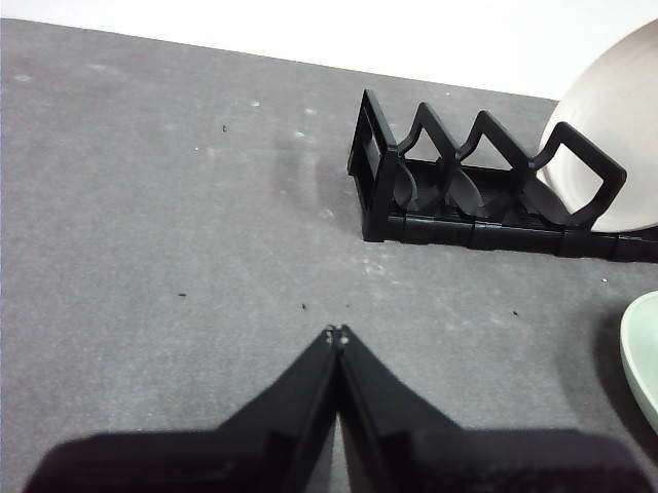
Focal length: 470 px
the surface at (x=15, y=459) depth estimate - 0.197 m
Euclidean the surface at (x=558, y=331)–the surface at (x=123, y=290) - 0.284 m
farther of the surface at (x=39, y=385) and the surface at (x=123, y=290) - The surface at (x=123, y=290)
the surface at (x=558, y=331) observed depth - 0.320 m
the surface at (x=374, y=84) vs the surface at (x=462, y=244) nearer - The surface at (x=462, y=244)
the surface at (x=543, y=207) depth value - 0.420 m
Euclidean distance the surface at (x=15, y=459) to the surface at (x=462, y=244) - 0.318 m
